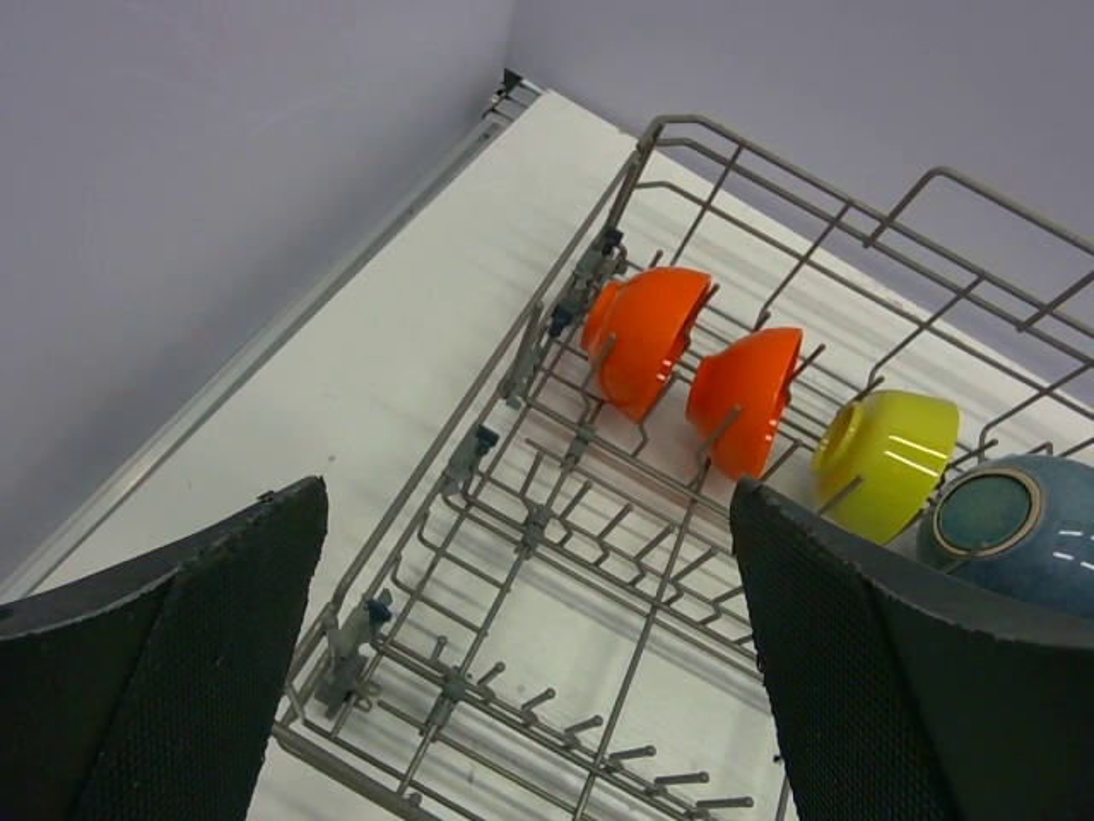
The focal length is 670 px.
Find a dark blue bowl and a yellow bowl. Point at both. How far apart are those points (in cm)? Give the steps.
Dark blue bowl: pixel (1019, 512), depth ≈ 40.7 cm
Yellow bowl: pixel (894, 437), depth ≈ 41.1 cm
Gap across the image ≈ 8.9 cm
Depth gap = 41.1 − 40.7 = 0.4 cm
Straight-line distance = √(gap across the image² + depth gap²) = √(8.9² + 0.4²) = 8.9 cm
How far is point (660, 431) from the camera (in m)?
0.508
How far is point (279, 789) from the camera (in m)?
0.350
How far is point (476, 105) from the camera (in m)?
0.689
